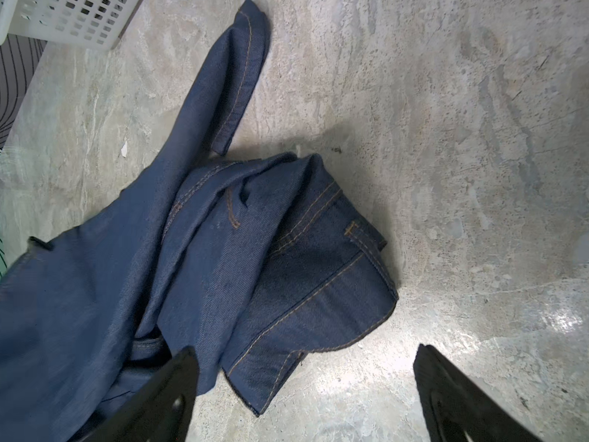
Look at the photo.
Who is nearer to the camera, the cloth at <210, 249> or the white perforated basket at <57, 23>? The cloth.
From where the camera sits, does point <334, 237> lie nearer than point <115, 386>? Yes.
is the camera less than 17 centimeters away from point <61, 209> No.
